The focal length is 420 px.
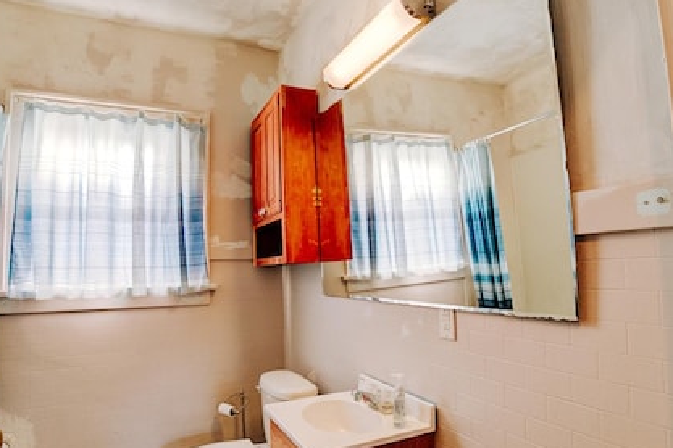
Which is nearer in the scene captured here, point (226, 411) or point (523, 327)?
point (523, 327)

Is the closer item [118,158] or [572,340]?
[572,340]

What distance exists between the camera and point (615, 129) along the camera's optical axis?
0.94 m

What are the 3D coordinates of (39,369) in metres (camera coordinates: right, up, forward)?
(-1.64, -0.81, 2.30)

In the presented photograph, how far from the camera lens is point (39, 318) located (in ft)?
7.59

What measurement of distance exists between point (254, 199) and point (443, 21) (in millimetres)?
1712

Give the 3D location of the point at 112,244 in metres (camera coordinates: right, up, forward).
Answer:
(-1.31, -0.12, 2.46)

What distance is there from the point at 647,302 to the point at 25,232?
274cm

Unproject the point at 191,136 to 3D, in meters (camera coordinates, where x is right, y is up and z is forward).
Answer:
(-0.93, 0.56, 2.70)

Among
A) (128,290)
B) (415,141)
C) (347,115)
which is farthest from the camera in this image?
(128,290)

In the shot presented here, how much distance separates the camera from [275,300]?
2.85 meters

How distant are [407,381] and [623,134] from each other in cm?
111

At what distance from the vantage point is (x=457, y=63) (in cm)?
141

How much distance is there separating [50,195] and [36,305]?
0.61m

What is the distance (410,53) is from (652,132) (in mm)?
946

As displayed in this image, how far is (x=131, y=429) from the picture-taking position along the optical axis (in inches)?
96.3

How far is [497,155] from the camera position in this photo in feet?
4.06

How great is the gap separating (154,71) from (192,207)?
0.90 metres

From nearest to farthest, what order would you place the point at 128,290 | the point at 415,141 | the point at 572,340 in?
the point at 572,340 → the point at 415,141 → the point at 128,290

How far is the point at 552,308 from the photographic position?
1046 millimetres

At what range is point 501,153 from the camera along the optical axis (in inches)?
48.3

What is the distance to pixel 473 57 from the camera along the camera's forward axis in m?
1.34

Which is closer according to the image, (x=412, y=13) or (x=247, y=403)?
(x=412, y=13)
